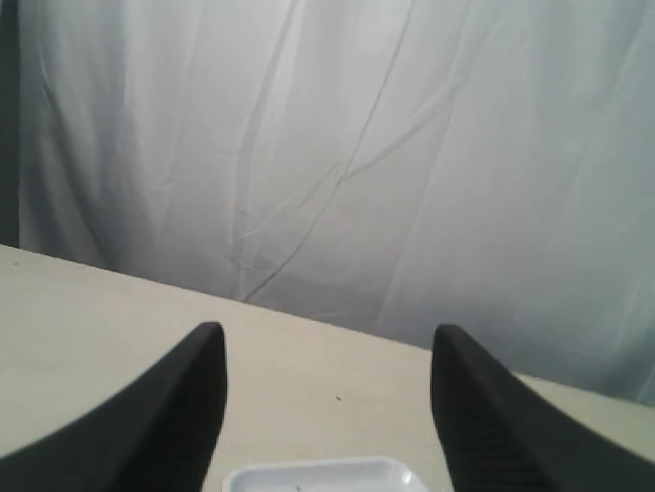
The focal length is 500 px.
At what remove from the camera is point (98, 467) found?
0.206 ft

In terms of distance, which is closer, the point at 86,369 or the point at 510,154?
the point at 86,369

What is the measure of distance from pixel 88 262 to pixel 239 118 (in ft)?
1.114

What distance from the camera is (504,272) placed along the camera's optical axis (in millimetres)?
910

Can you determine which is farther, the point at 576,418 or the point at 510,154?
the point at 510,154

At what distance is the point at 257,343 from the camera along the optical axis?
0.613 m

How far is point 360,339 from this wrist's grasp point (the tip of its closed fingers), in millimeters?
630

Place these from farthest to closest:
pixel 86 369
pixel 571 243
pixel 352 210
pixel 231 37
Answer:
pixel 571 243 → pixel 352 210 → pixel 231 37 → pixel 86 369

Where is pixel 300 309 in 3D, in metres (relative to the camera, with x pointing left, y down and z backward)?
(0.046, 0.150, -0.879)

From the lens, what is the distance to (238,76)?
759mm

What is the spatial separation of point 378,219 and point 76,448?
0.793 metres

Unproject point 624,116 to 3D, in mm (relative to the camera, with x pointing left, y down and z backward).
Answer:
(-502, -179, -859)

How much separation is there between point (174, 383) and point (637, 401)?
3.893 ft

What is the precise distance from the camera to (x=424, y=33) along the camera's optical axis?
0.777 m

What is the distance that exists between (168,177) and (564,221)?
2.230ft

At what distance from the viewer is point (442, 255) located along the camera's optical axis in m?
0.886

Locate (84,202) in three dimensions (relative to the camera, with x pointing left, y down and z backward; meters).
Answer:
(0.377, -0.032, -0.791)

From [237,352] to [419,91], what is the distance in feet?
1.597

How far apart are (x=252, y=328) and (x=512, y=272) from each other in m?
0.508

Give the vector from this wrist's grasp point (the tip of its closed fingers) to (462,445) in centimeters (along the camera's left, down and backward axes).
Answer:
(-2.4, 1.1, 2.2)

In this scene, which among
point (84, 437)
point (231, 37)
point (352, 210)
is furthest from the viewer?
point (352, 210)

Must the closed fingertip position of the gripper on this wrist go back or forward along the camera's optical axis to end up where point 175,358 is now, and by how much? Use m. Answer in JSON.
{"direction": "back", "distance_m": 0.023}

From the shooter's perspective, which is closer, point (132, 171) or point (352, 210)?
point (132, 171)

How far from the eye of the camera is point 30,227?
2.692 feet

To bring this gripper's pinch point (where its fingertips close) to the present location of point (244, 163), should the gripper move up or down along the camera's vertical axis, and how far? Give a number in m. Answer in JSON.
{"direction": "up", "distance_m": 0.125}

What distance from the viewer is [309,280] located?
86.6 cm

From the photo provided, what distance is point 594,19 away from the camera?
806mm
